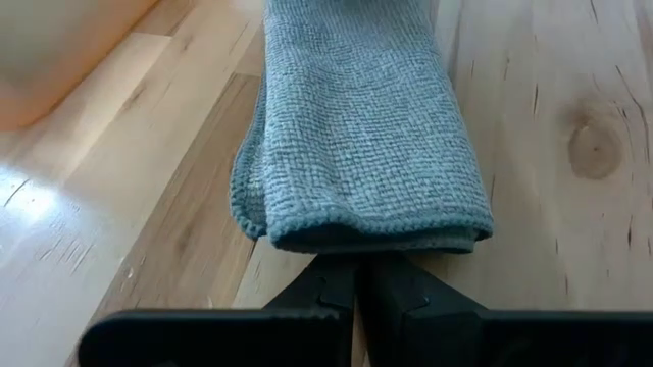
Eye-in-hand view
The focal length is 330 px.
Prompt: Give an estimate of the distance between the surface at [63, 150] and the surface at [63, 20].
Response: About 2.3 inches.

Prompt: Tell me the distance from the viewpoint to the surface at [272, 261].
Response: About 4.1 inches.

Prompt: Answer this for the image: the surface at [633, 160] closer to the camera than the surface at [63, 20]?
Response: Yes.

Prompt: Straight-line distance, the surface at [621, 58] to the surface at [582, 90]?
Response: About 1.0 inches.

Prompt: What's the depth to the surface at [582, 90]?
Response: About 4.9 inches.

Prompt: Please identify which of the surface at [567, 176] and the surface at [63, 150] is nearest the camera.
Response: The surface at [567, 176].

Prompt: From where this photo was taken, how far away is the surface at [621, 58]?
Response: About 5.1 inches.

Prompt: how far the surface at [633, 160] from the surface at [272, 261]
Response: About 4.9 inches.

